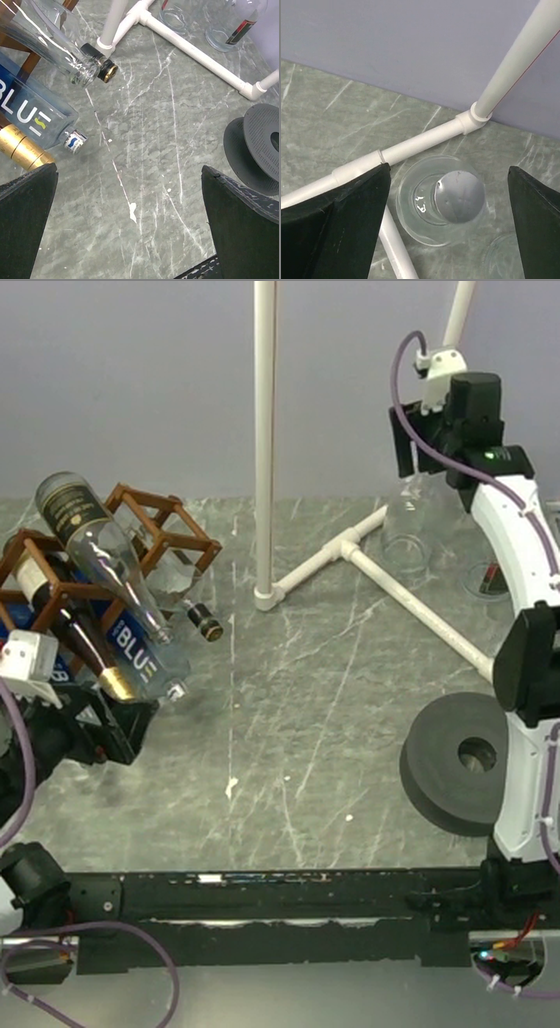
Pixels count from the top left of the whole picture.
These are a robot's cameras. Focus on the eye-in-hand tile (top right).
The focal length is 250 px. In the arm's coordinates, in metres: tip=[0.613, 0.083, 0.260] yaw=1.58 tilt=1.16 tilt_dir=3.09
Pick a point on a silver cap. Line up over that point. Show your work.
Silver cap: pixel (459, 197)
Where the gripper would land: (446, 171)
Gap right in the picture ≈ 0.008 m
Gap up in the picture ≈ -0.016 m
Picture right, in the arm's axes = (cos(yaw), sin(yaw)) = (cos(1.58), sin(1.58)) = (-0.009, 1.000)
Picture up, in the arm's axes = (-sin(yaw), cos(yaw)) = (-1.000, -0.009)
Move = gap right × picture right + gap up × picture up = 0.008 × (-0.009, 1.000) + (-0.016) × (-1.000, -0.009) = (0.016, 0.008) m
Target = tip + move = (0.613, 0.083) + (0.016, 0.008) = (0.629, 0.091) m
Distance to move = √(0.016² + 0.008²) = 0.018 m
Lined up before the move (within 0.02 m)? 0.018 < 0.02, so yes
